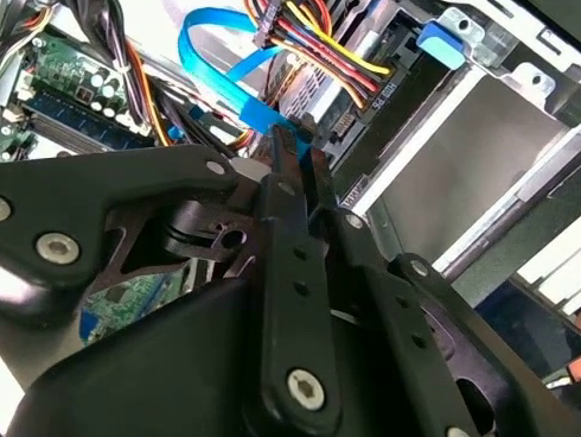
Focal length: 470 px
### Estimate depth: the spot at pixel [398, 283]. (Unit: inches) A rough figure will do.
4

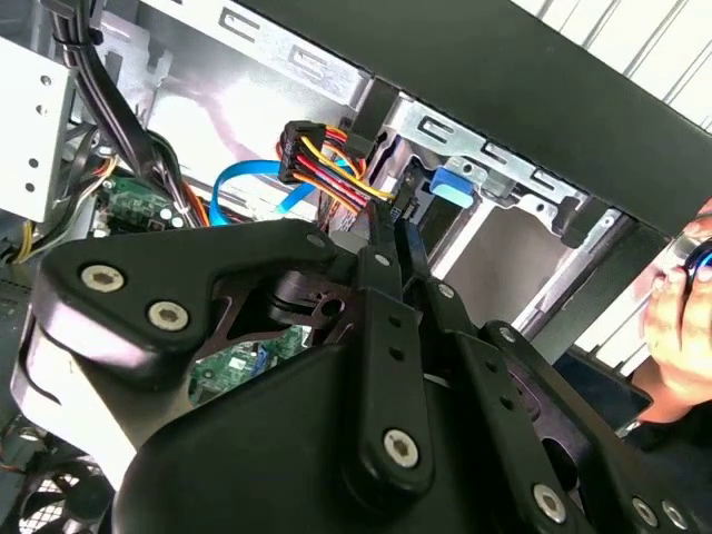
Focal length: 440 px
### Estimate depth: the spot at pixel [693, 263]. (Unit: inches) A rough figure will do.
14

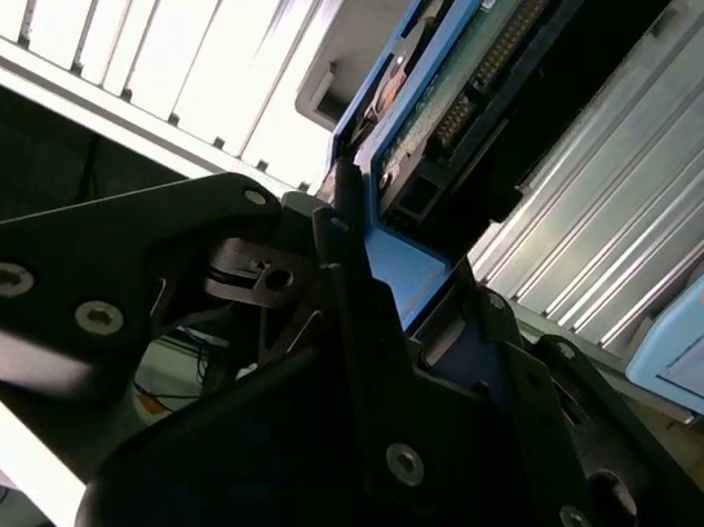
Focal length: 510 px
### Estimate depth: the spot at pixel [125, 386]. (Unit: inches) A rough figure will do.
3

